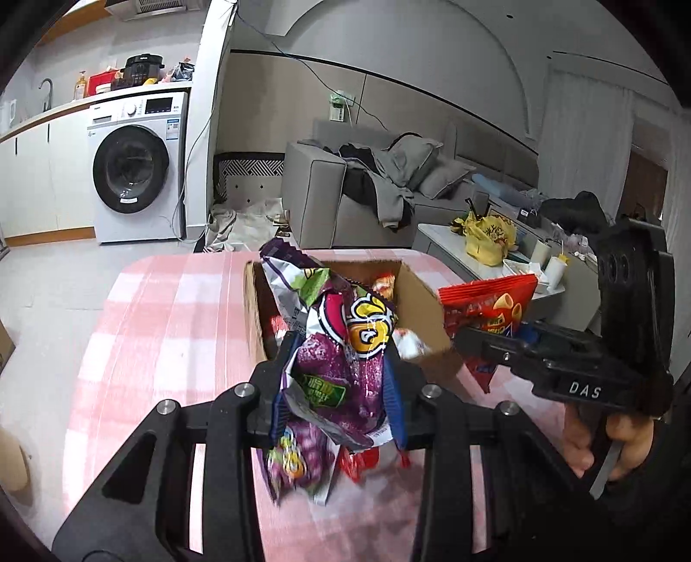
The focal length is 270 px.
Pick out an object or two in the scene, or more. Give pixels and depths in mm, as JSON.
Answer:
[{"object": "grey sofa", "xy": [315, 189], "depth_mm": 1680}, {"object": "red-and-white pack", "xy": [358, 460], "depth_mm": 236}, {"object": "red bag", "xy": [488, 311], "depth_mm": 188}, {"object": "washing machine", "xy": [134, 177], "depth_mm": 1336}, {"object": "open cardboard box", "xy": [425, 294], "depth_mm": 388}, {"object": "purple snack bag", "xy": [341, 346], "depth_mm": 120}]

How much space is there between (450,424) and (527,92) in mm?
4675

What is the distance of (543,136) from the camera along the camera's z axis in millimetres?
3084

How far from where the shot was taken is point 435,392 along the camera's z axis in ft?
0.261

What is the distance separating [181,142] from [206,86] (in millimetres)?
399

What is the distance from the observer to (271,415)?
7.4 cm

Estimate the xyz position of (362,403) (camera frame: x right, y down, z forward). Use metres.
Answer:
(0.012, 0.062, 0.117)

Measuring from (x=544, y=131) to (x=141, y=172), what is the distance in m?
5.443

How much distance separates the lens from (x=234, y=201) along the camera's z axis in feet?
7.590

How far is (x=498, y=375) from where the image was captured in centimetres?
42.5

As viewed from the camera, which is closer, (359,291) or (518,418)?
(518,418)

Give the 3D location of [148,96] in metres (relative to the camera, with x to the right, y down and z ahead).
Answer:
(-1.159, -1.085, 1.030)

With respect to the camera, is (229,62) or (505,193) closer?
(229,62)

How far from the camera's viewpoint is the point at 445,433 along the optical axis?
0.204ft

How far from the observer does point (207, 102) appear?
50.43 inches

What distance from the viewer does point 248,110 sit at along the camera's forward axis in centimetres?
186.4

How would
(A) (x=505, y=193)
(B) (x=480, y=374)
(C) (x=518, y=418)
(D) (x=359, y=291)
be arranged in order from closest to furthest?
(C) (x=518, y=418) → (D) (x=359, y=291) → (B) (x=480, y=374) → (A) (x=505, y=193)

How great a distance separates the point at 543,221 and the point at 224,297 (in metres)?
2.330
